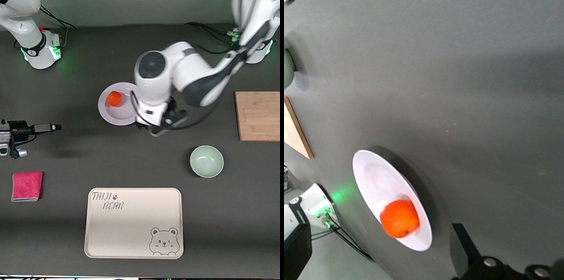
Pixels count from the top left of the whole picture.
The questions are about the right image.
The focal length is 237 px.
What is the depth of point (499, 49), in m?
0.201
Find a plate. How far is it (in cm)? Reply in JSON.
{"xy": [377, 180], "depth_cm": 49.2}
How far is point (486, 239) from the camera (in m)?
0.329
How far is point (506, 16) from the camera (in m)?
0.186
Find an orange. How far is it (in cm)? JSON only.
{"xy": [399, 218], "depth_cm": 39.2}
